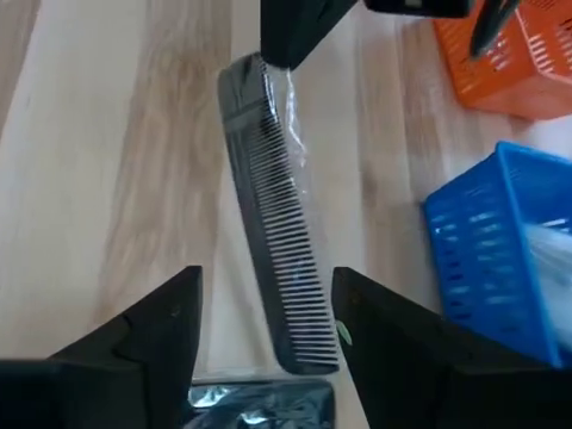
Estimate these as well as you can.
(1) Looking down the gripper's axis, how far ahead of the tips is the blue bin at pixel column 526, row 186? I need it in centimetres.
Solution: about 13.0 centimetres
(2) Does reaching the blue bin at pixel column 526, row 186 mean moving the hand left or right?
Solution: right
